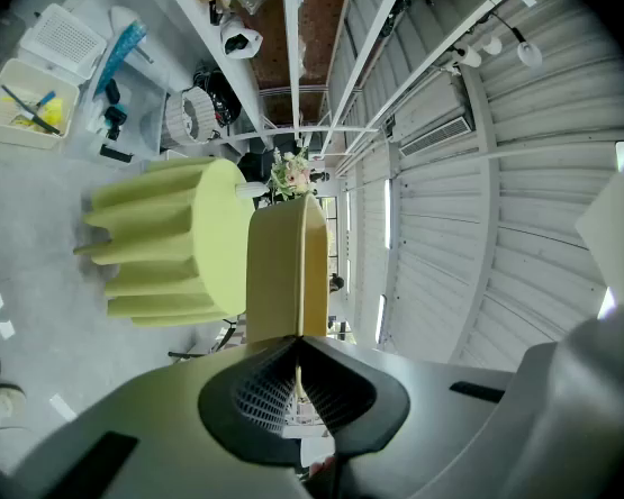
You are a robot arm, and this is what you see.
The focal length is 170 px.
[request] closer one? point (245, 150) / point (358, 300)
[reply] point (245, 150)
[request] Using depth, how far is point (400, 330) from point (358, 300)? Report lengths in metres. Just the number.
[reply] 2.15
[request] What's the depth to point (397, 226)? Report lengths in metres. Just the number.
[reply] 3.35
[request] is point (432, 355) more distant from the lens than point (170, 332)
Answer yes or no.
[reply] Yes
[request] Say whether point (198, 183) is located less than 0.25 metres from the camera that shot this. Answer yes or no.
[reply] No
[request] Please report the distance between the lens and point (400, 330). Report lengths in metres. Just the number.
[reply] 3.31
